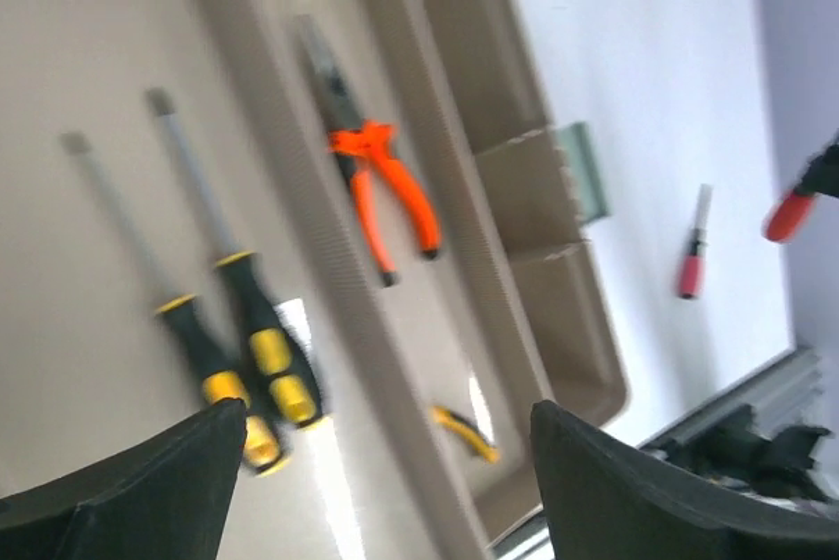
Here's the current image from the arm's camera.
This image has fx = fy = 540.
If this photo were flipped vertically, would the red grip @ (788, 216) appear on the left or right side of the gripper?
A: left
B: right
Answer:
B
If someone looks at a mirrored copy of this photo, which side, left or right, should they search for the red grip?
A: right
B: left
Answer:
B
